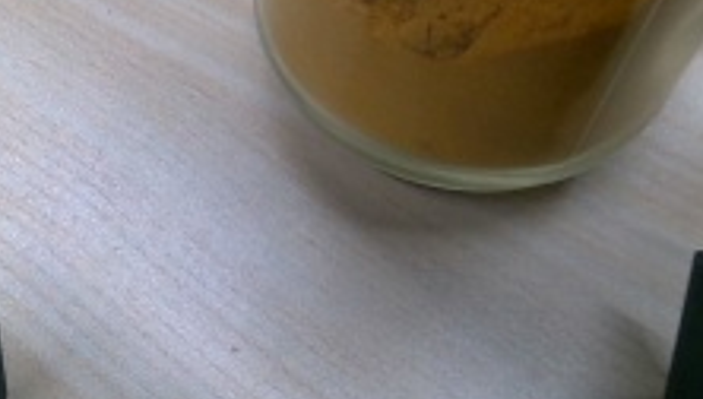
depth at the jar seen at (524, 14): 107 millimeters
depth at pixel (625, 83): 123 millimeters
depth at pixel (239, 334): 123 millimeters
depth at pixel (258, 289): 128 millimeters
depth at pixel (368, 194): 141 millimeters
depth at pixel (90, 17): 157 millimeters
